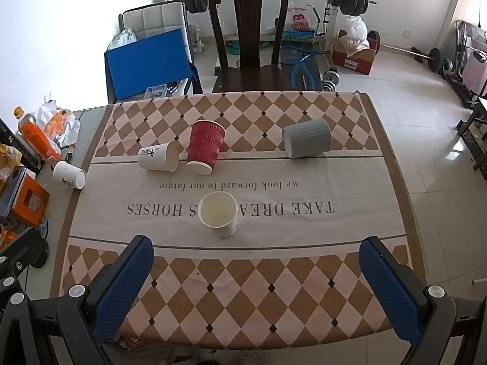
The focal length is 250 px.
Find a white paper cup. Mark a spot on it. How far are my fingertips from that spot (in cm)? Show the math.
Where the fingertips would meet: pixel (257, 235), depth ≈ 12.9 cm
White paper cup: pixel (218, 206), depth ≈ 47.3 cm
Ahead = object depth − fingertip depth = 47.3 − 12.9 = 34.4 cm
Right of the fingertips ≈ -7.3 cm
Down from the fingertips ≈ 4.1 cm
Distance = √(ahead² + right² + down²) = √(34.4² + (-7.3)² + 4.1²) = 35.4 cm
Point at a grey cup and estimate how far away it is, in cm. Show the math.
Location: (309, 138)
Edges: (303, 122), (310, 155)
Size in the image = √((310 − 303)² + (155 − 122)²) = 34 px
Real size ≈ 8.0 cm
Depth = focal length × real size / size in the image = 250 × 8.0 / 34 = 58.8 cm
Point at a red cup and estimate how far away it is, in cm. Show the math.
Location: (207, 136)
Edges: (200, 174), (210, 120)
Size in the image = √((210 − 200)² + (174 − 120)²) = 55 px
Real size ≈ 13.0 cm
Depth = focal length × real size / size in the image = 250 × 13.0 / 55 = 59.1 cm
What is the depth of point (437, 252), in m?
1.112
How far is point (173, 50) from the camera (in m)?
1.189
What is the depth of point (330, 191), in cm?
56.7
